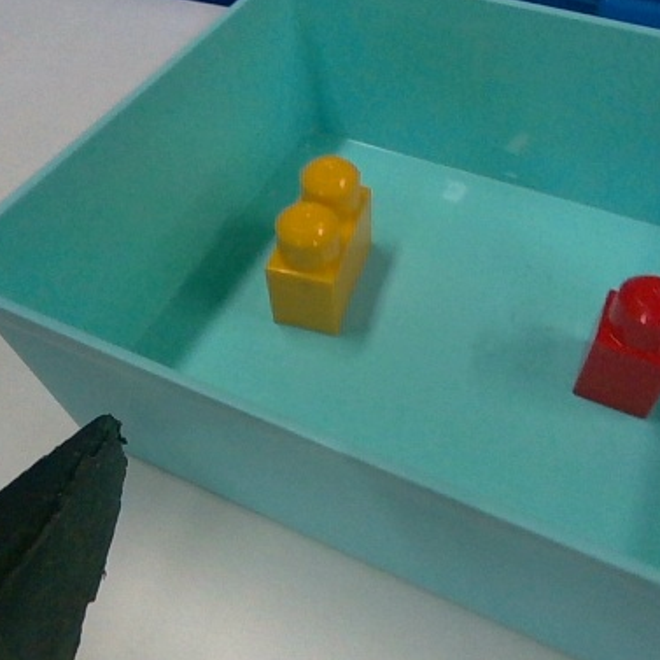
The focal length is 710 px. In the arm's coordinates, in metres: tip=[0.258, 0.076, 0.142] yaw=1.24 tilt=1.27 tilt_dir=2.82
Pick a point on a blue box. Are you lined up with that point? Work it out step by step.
Blue box: pixel (358, 456)
Spot straight below the gripper: below the picture
Offset right in the picture ≈ -0.010 m
Offset up in the picture ≈ 0.029 m
Picture right, in the arm's axes = (cos(yaw), sin(yaw)) = (cos(1.24), sin(1.24)) = (0.325, 0.946)
Picture up, in the arm's axes = (-sin(yaw), cos(yaw)) = (-0.946, 0.325)
Move = offset right × picture right + offset up × picture up = -0.010 × (0.325, 0.946) + 0.029 × (-0.946, 0.325) = (-0.031, 0.000) m
Goal = tip + move = (0.258, 0.076) + (-0.031, 0.000) = (0.227, 0.076) m
Distance to move = √((-0.031)² + 0.000²) = 0.031 m
Lined up (within 0.02 m)? 0.031 ≥ 0.02, so no
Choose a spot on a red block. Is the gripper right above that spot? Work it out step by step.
Red block: pixel (631, 345)
Spot straight below the gripper: below the picture
Offset right in the picture ≈ 0.089 m
Offset up in the picture ≈ 0.110 m
Picture right, in the arm's axes = (cos(yaw), sin(yaw)) = (cos(1.24), sin(1.24)) = (0.325, 0.946)
Picture up, in the arm's axes = (-sin(yaw), cos(yaw)) = (-0.946, 0.325)
Move = offset right × picture right + offset up × picture up = 0.089 × (0.325, 0.946) + 0.110 × (-0.946, 0.325) = (-0.075, 0.120) m
Goal = tip + move = (0.258, 0.076) + (-0.075, 0.120) = (0.183, 0.196) m
Distance to move = √((-0.075)² + 0.120²) = 0.142 m
Lined up (within 0.02 m)? 0.142 ≥ 0.02, so no
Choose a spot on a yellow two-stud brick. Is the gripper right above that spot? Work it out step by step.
Yellow two-stud brick: pixel (321, 245)
Spot straight below the gripper: below the picture
Offset right in the picture ≈ -0.027 m
Offset up in the picture ≈ 0.146 m
Picture right, in the arm's axes = (cos(yaw), sin(yaw)) = (cos(1.24), sin(1.24)) = (0.325, 0.946)
Picture up, in the arm's axes = (-sin(yaw), cos(yaw)) = (-0.946, 0.325)
Move = offset right × picture right + offset up × picture up = -0.027 × (0.325, 0.946) + 0.146 × (-0.946, 0.325) = (-0.147, 0.022) m
Goal = tip + move = (0.258, 0.076) + (-0.147, 0.022) = (0.111, 0.098) m
Distance to move = √((-0.147)² + 0.022²) = 0.149 m
Lined up (within 0.02 m)? 0.149 ≥ 0.02, so no
